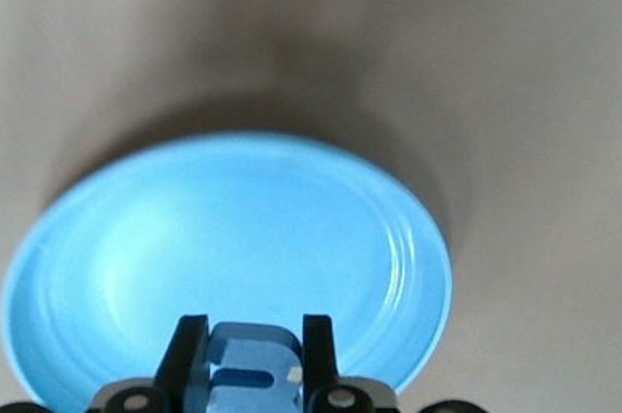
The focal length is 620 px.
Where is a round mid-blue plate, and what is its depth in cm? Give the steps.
Position in the image: (231, 228)
Endpoints: (4, 290), (444, 249)
Apparent size = √((444 − 4)² + (290 − 249)²) = 442 px
Real size ≈ 18.5 cm
Distance from the camera = focal length × real size / apparent size = 620 × 18.5 / 442 = 26.0 cm
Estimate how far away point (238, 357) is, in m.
0.143
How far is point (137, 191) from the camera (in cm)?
25.7
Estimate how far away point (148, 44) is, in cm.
23.5
